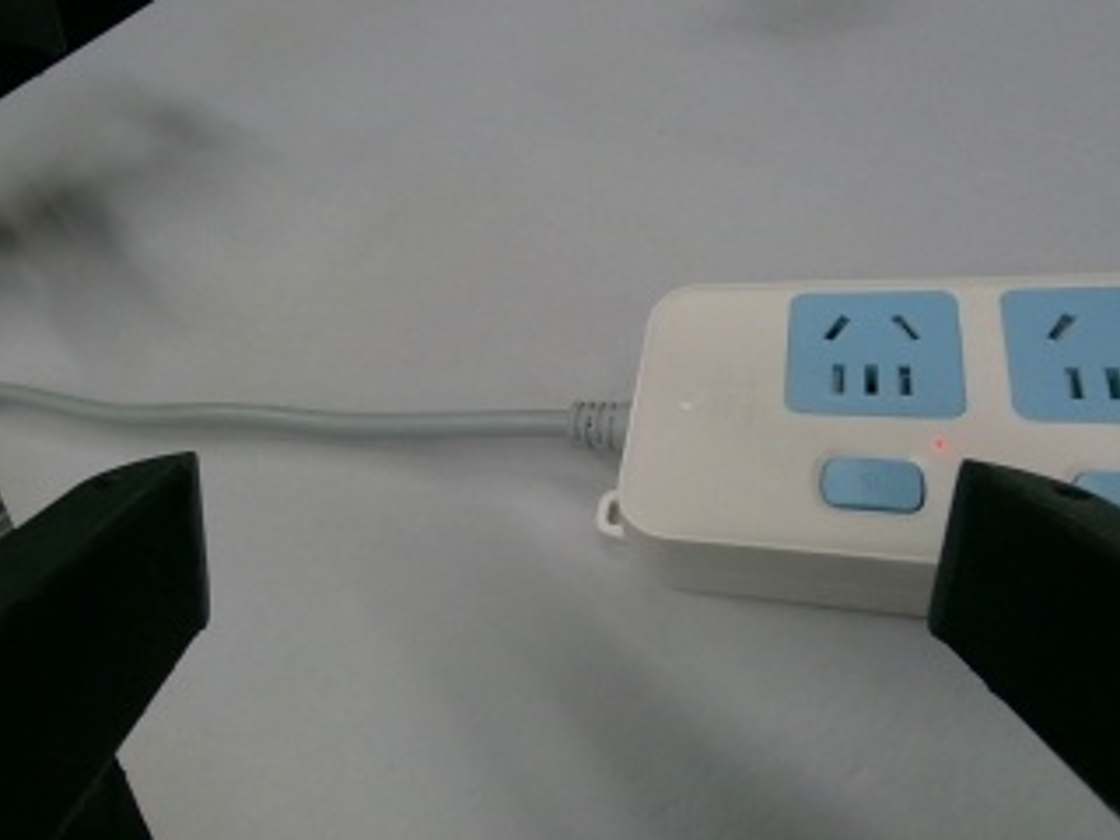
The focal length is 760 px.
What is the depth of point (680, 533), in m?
0.15
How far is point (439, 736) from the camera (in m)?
0.18
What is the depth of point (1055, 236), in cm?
20.0
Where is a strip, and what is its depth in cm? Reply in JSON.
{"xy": [957, 428], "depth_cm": 14.9}
